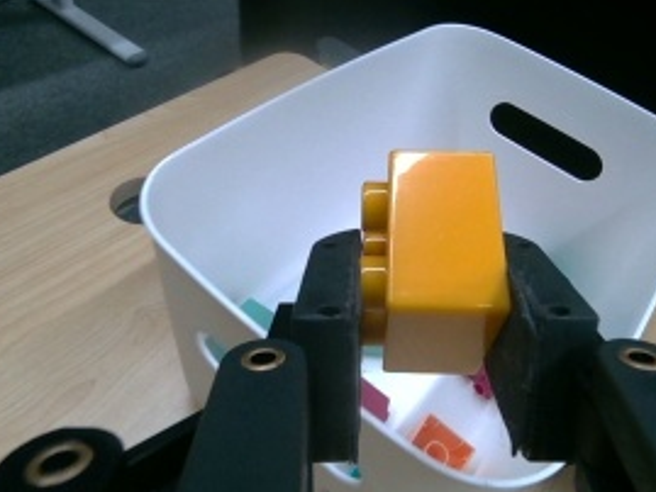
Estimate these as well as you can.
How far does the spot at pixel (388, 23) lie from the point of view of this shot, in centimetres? 124.4 centimetres
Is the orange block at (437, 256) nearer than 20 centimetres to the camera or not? yes
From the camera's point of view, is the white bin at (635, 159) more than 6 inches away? yes
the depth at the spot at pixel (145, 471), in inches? 2.5 inches
